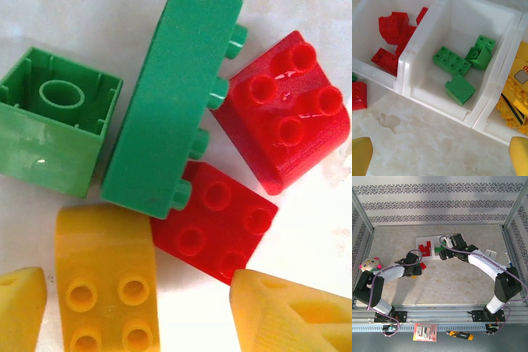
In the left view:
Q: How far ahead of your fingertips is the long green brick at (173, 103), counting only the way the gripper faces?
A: about 0.8 centimetres
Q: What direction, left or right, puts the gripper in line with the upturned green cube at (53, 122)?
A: left
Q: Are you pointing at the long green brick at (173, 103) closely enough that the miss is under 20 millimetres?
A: no
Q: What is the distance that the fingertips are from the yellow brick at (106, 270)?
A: about 1.2 centimetres
